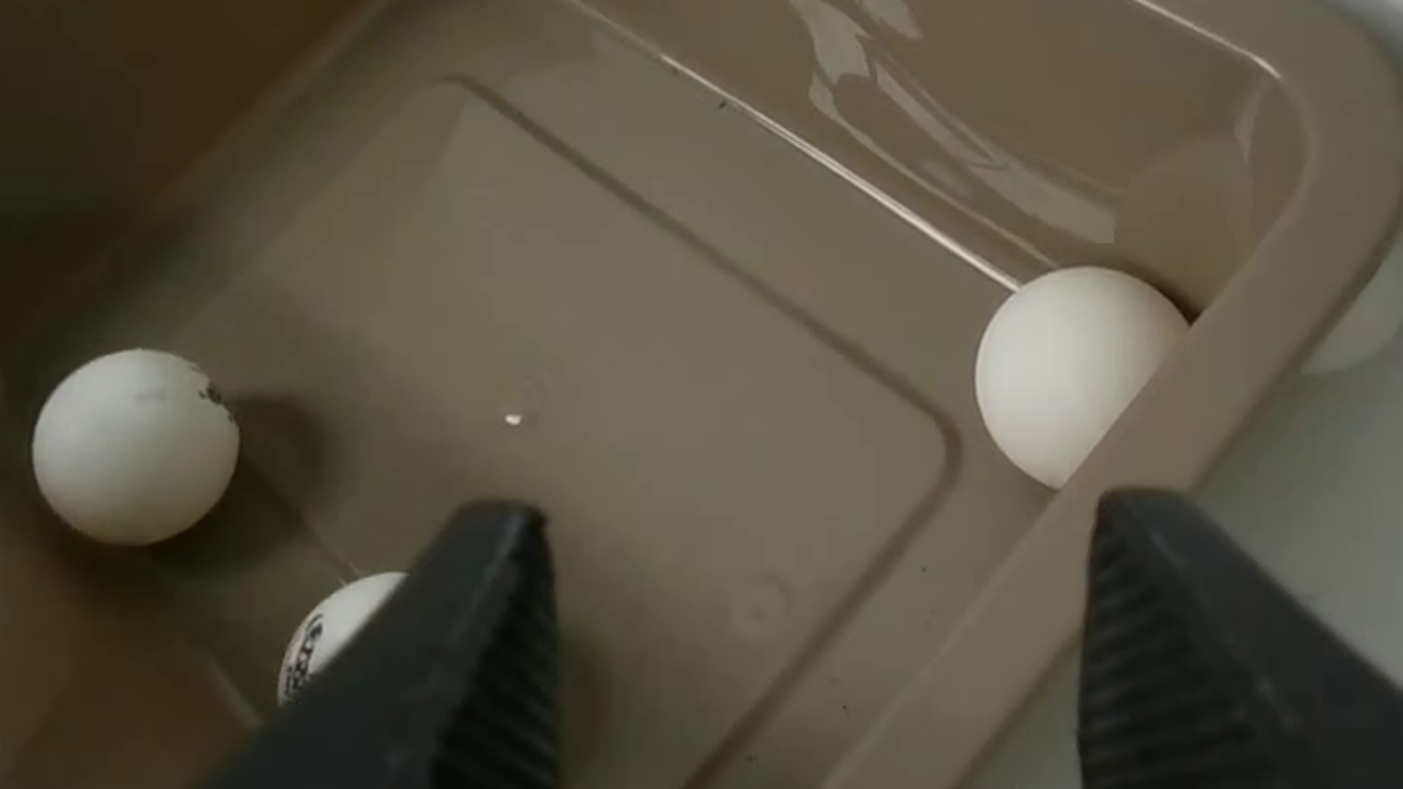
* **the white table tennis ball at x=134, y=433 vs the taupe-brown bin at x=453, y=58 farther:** taupe-brown bin
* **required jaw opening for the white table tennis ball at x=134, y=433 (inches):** 1.5
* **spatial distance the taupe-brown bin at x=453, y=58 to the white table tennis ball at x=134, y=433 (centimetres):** 12.4
